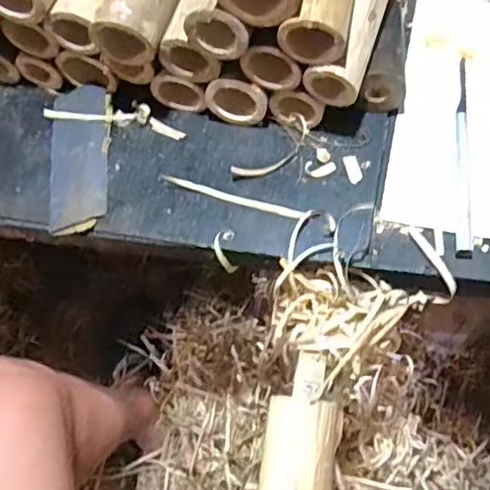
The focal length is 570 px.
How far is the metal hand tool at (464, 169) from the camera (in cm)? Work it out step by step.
Edges: (464, 57), (464, 258)
Actual size across the line of sight ~ 16.5 cm
Apparent size = 258 - 57 = 201 px
Distance from the camera = focal length * actual size / apparent size = 570 * 16.5 / 201 = 46.8 cm
